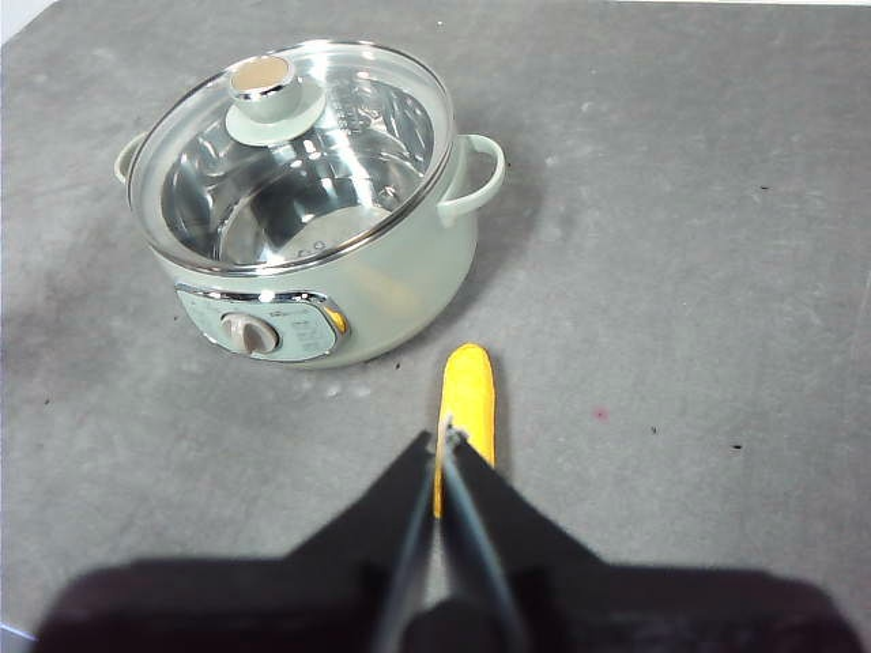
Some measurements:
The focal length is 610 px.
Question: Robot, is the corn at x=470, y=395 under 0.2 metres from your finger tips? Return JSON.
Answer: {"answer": false}

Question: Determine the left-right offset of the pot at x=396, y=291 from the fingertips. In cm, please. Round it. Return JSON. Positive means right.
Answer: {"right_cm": -3}

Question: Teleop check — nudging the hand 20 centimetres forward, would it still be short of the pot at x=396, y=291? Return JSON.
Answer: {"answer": true}

